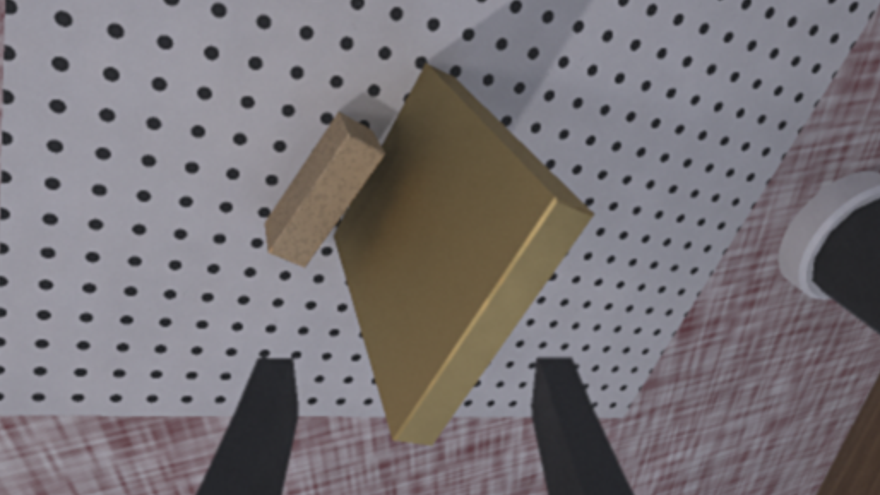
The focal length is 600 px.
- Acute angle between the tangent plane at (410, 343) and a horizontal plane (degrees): 90
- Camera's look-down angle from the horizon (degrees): 51
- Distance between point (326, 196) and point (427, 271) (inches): 2.7
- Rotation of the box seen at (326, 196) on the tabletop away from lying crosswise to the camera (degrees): 52
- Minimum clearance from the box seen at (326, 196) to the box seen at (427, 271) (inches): 0.3
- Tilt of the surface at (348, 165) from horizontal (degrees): 0
